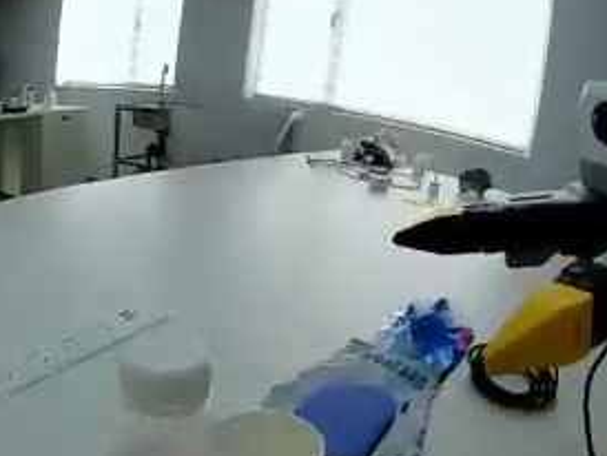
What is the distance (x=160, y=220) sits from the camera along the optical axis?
2.748ft

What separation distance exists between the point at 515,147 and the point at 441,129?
0.399 meters

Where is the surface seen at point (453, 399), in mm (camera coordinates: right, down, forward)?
(152, 169, 429)

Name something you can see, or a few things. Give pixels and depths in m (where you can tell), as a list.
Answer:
- black coiled cable (515, 384)
- clear blue-printed packet (375, 403)
- white power strip (40, 361): 0.388 m

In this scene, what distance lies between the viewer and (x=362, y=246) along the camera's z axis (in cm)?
84.1

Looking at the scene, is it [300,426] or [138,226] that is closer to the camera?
[300,426]

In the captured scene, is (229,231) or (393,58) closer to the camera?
(229,231)

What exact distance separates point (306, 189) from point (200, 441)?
110.2 cm

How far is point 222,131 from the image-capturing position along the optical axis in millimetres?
3070

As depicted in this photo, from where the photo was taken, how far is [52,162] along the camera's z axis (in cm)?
306.0

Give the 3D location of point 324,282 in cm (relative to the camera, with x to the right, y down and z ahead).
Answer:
(3.0, 7.7, 66.5)

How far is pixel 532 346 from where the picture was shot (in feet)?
0.469

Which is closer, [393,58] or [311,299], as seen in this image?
[311,299]

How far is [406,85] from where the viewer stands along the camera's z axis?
2424 millimetres

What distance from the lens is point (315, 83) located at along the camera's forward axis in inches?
106.47

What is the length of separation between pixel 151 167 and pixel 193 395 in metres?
3.018

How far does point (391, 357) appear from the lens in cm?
45.4

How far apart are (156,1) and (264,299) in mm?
3435
